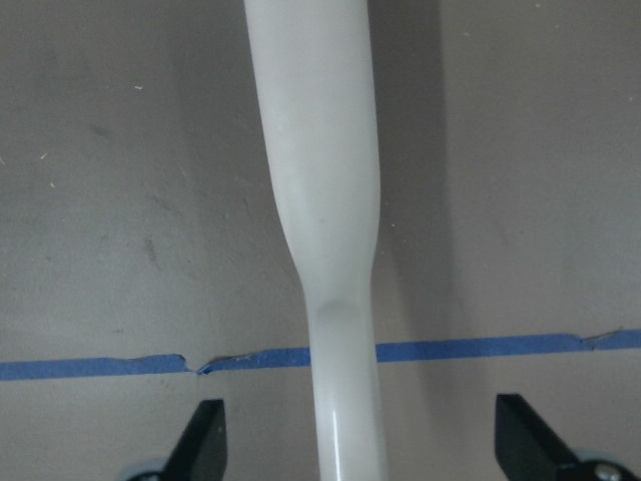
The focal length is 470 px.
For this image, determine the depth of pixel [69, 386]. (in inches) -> 9.3 inches.
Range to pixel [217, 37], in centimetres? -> 19.8 centimetres.
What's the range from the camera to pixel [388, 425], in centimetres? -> 23.7 centimetres.
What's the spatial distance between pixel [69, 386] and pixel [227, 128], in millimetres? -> 155 millimetres.
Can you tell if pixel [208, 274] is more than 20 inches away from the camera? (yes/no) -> No.
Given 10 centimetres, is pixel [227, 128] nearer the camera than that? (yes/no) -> No.
